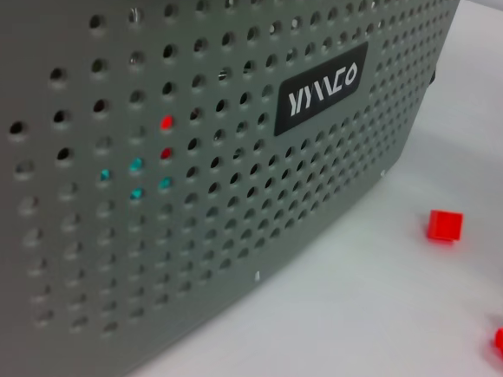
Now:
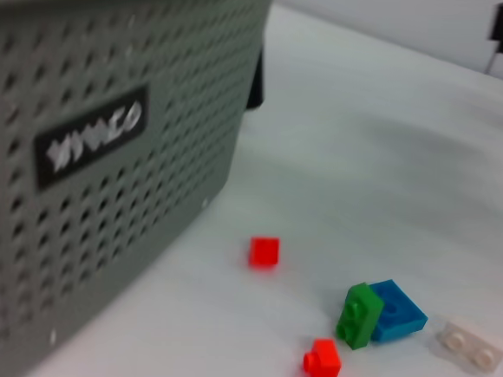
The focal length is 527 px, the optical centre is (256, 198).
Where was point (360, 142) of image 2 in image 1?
out of view
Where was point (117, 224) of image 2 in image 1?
[320, 179]
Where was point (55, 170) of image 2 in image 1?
[289, 118]
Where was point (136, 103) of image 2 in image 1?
[356, 61]
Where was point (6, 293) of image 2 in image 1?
[236, 226]
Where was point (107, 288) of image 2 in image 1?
[301, 240]
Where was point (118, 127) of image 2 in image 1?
[338, 83]
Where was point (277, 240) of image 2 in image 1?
[460, 215]
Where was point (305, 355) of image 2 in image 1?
[499, 331]
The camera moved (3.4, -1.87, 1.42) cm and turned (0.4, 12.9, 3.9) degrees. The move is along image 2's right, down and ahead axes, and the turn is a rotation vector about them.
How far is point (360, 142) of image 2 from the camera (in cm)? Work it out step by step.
Match in image 1: out of view, so can't triangulate
Estimated depth ≈ 48.9 cm
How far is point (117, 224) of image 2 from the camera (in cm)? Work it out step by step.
Match in image 1: (320, 179)
Lens distortion: small
With the camera's turn undone = (320, 179) rotated by (-0.4, -12.9, -3.9) degrees = (200, 182)
Disparity in x = 200 - 117 = 83 px
Pixels from centre = 200 - 256 = -56 px
Depth = (focal length × move right - pixels from centre × move ahead) / disparity = (527 × 3.4 - (-56) × 1.42) / 83 = (1791.8 - (-79.52)) / 83 = 1871.32 / 83 = 22.5 cm
